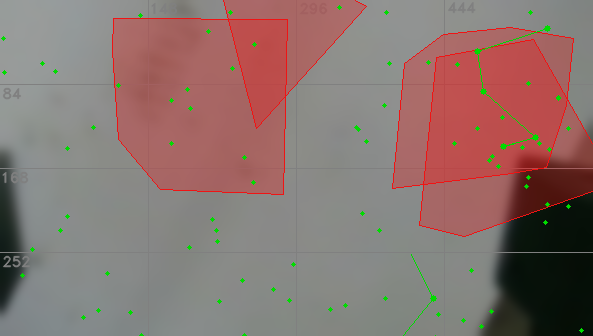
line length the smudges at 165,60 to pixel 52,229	5.0 in
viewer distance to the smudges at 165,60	13.0 in
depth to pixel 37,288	13.0 in
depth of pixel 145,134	13.0 in
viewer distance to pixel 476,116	13.3 in
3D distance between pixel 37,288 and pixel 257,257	5.5 in
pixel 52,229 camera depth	13.0 in
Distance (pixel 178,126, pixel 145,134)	0.8 in
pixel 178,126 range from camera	13.0 in
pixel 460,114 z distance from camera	13.3 in
